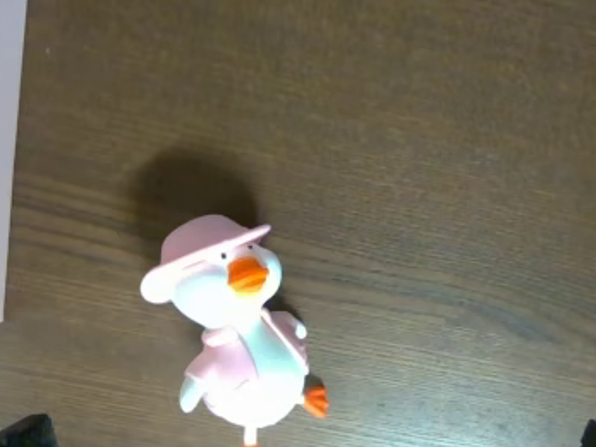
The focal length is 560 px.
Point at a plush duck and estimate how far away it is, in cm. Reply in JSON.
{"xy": [215, 275], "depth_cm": 24.6}
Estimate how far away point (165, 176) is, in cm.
29.0
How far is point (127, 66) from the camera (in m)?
0.282
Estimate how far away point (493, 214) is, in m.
0.306
